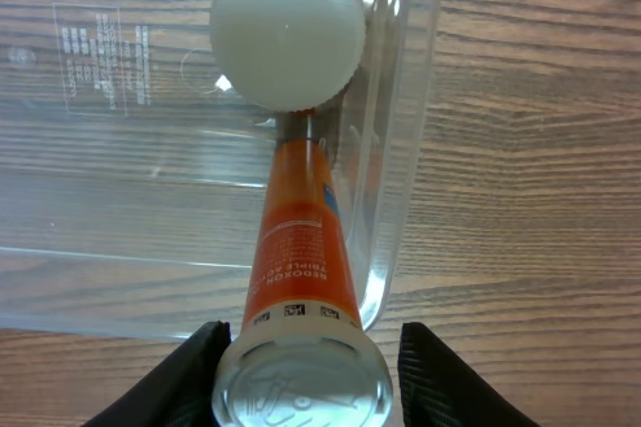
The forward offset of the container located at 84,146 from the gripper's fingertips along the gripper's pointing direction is 12.7 cm.
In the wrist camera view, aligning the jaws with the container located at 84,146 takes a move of 11.2 cm left and 0.5 cm up.
